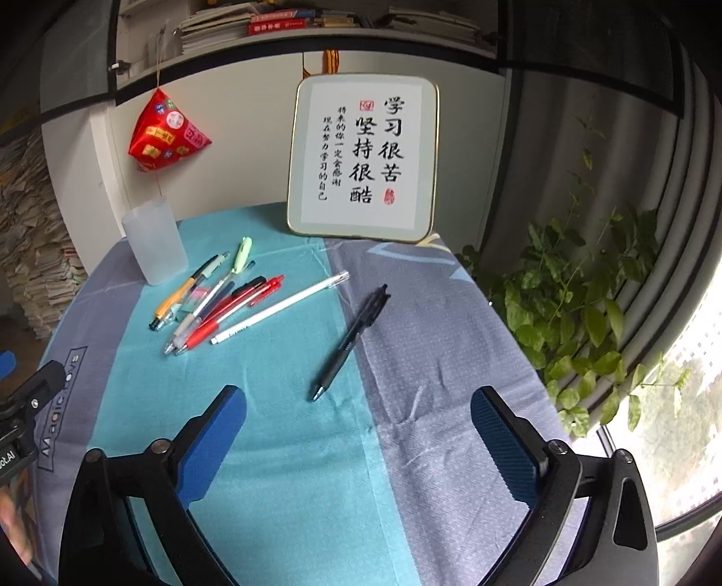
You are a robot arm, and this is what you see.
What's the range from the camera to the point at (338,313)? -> 0.259 meters
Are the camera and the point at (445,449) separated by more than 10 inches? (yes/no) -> no
